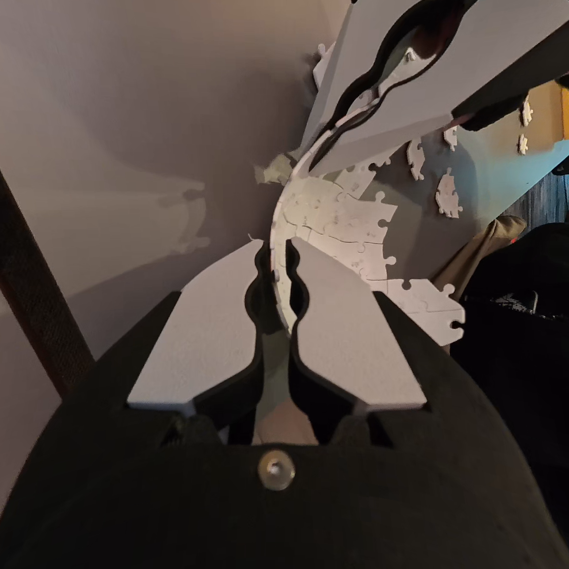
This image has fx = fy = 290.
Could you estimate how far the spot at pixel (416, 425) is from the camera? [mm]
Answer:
approximately 62 millimeters
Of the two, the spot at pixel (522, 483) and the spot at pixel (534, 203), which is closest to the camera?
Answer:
the spot at pixel (522, 483)
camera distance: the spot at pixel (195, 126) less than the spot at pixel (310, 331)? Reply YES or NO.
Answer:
NO
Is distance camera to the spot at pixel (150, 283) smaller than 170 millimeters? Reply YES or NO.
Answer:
YES
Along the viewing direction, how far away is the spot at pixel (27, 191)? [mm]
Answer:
approximately 96 millimeters
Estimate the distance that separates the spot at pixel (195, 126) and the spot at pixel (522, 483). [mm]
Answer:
approximately 154 millimeters
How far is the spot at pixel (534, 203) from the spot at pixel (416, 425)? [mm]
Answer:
approximately 4257 millimeters
